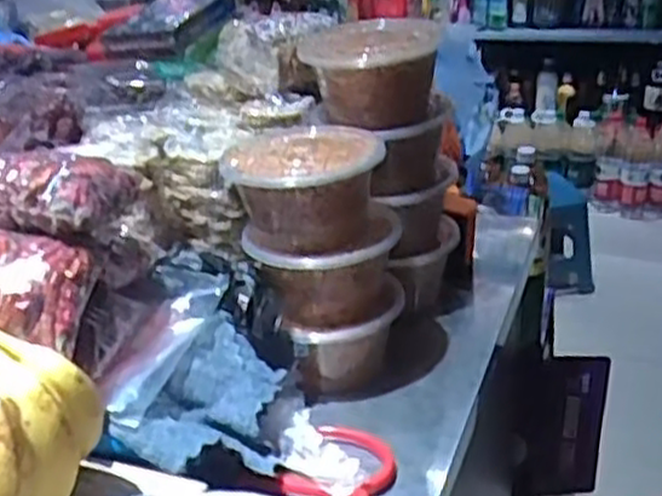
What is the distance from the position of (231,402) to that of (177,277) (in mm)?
110

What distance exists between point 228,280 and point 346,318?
88 mm

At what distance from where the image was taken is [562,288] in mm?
2223

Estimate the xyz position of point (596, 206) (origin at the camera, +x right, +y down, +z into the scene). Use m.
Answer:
(0.799, -0.126, 2.544)

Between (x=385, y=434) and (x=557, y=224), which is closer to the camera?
(x=385, y=434)

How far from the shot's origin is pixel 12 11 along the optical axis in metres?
2.718

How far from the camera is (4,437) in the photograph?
1.187 ft

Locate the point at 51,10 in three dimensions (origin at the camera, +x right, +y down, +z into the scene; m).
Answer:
(-0.905, -0.769, 2.754)

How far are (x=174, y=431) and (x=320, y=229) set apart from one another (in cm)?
16.7

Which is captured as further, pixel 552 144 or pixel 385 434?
pixel 552 144

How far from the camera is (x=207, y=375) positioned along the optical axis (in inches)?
21.55

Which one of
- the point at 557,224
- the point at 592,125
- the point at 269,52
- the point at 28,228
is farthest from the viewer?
the point at 592,125

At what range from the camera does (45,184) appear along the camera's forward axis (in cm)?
48.8

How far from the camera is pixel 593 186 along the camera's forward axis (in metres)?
2.557

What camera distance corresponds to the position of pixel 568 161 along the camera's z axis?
8.302 ft

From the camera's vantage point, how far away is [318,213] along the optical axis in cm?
56.3

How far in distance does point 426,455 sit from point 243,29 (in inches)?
14.28

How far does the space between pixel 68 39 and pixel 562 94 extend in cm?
195.7

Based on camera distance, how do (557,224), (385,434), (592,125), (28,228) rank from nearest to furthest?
(28,228), (385,434), (557,224), (592,125)

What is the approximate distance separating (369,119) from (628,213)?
80.68 inches

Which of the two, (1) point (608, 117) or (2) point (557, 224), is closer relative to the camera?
(2) point (557, 224)

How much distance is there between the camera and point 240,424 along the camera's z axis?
51.1 cm

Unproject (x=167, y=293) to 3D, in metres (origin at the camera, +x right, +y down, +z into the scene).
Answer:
(-0.114, 0.032, 0.591)
